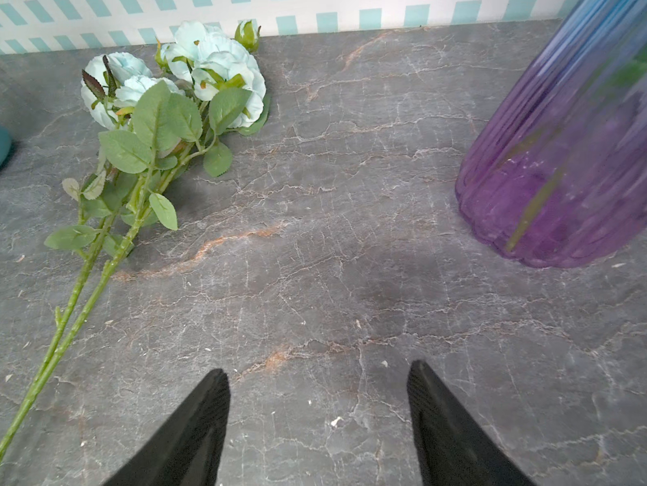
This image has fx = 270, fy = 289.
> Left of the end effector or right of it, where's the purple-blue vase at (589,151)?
right
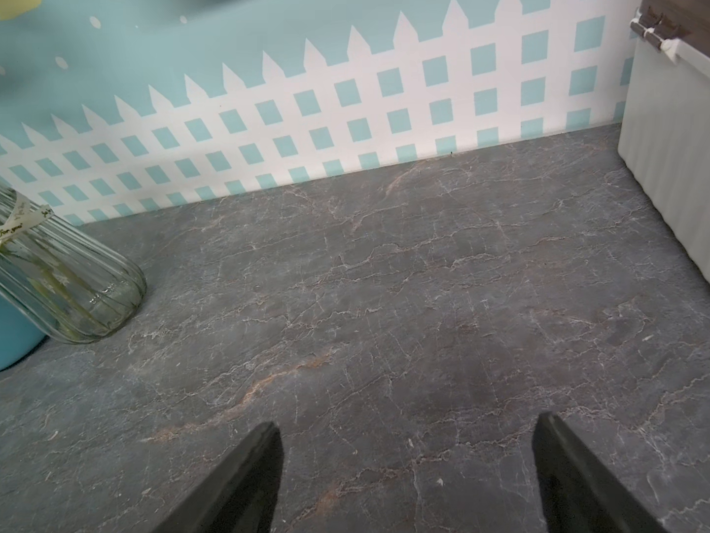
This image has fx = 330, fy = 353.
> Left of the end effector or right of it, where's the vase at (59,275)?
left
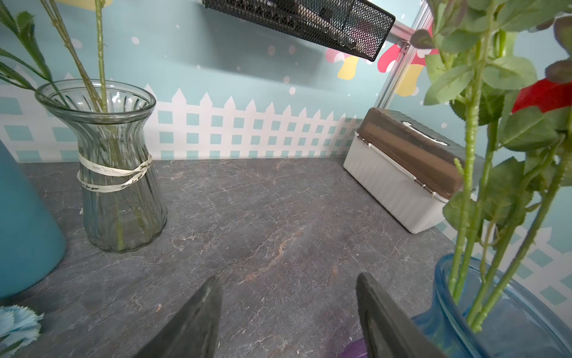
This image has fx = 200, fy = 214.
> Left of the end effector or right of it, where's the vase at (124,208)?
left
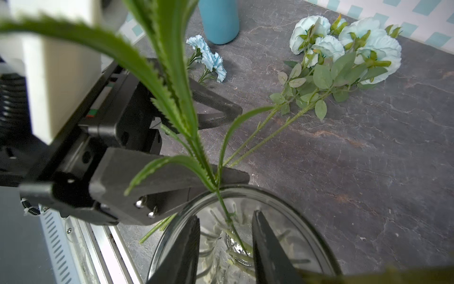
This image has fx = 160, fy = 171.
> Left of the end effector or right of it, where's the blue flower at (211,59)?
left
